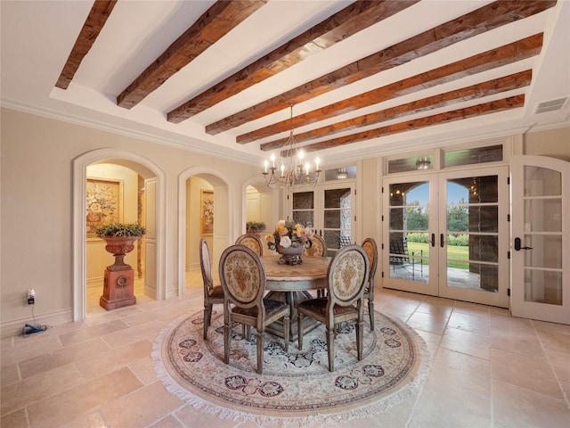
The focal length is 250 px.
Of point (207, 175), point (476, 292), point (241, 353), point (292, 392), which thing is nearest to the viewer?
point (292, 392)

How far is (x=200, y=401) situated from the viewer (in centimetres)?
175

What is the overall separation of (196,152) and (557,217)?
5.24 meters

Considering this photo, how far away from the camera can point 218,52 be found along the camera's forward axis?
2.17 metres

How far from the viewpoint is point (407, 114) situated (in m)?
3.16

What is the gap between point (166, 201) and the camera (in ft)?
13.2

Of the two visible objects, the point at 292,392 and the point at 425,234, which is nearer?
the point at 292,392

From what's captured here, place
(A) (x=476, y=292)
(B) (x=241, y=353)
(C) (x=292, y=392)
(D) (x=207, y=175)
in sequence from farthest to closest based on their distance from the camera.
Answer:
1. (D) (x=207, y=175)
2. (A) (x=476, y=292)
3. (B) (x=241, y=353)
4. (C) (x=292, y=392)

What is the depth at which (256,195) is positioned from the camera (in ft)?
21.2

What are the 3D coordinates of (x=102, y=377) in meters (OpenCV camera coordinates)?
(-1.44, 1.30, 2.01)

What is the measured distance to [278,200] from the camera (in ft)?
20.0

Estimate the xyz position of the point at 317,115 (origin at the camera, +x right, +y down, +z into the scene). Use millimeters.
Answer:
(424, -1282, 3297)

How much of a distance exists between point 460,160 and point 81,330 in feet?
18.5

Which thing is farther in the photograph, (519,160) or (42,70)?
(519,160)

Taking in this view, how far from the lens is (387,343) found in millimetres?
2586

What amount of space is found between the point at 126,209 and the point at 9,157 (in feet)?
7.73

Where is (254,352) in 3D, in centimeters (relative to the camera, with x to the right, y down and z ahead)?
(-29, 131, 239)

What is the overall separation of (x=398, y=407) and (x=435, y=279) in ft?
9.72

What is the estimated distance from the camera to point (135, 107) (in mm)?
3246

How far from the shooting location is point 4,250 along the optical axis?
2703 millimetres

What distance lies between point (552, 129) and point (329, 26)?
3578 mm

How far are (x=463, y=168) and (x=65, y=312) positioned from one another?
5.78m

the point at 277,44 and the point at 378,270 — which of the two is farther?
the point at 378,270
